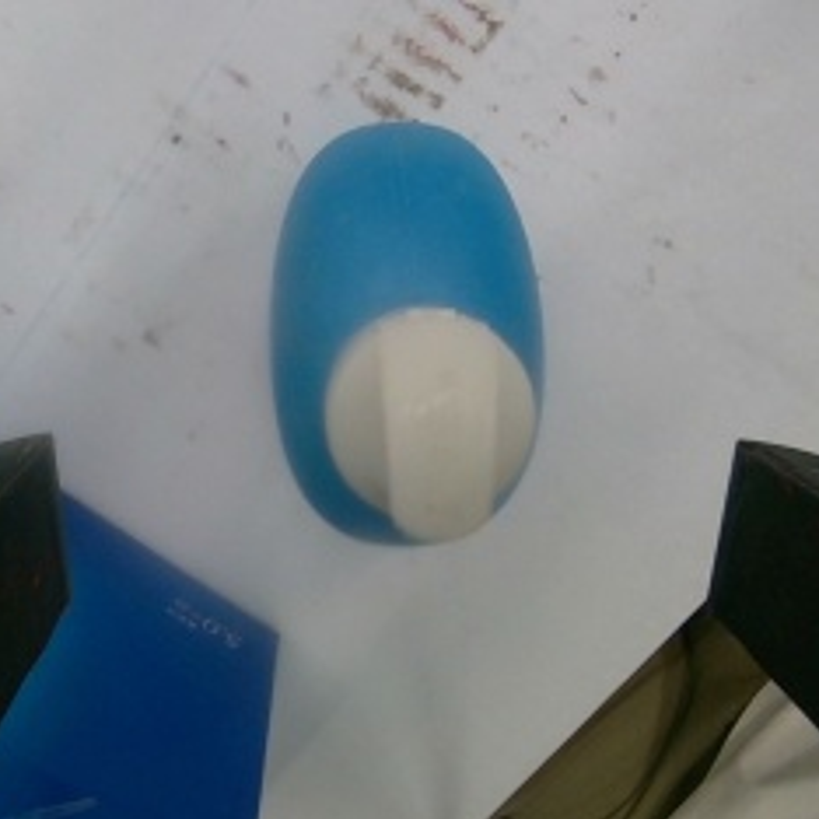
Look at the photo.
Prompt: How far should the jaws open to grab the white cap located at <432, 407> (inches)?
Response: 1.2 inches

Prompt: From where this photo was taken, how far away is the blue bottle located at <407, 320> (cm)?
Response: 11.9 centimeters

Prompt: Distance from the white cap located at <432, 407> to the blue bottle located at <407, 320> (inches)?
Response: 0.6 inches

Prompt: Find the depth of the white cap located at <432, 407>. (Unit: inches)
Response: 4.4 inches

